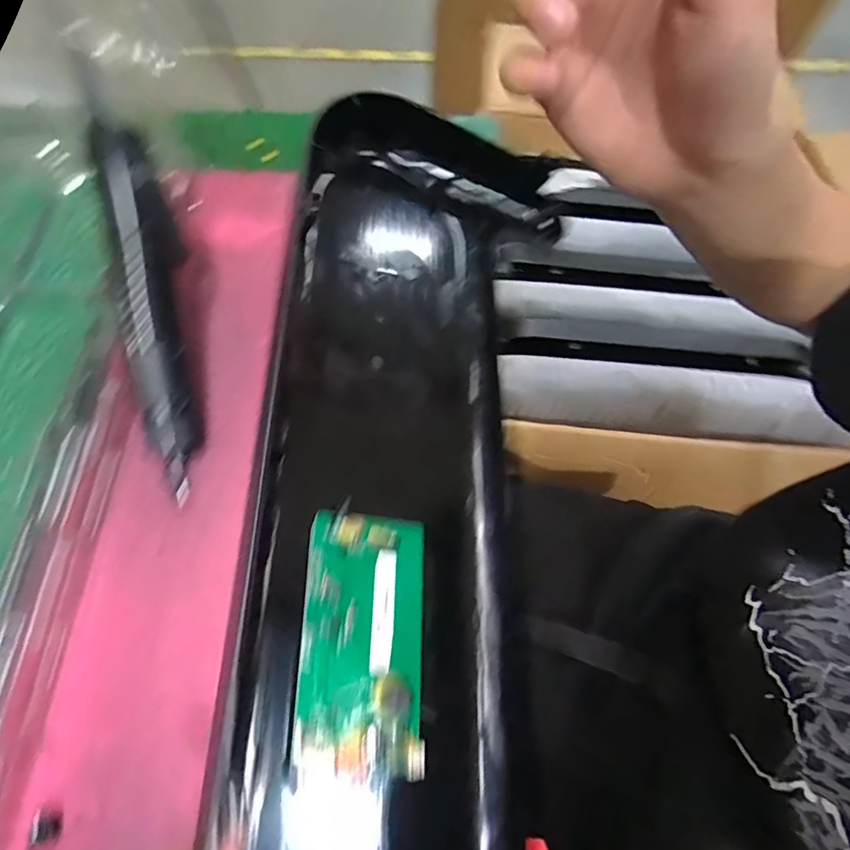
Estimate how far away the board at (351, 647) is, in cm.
22.7
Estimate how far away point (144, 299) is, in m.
0.275
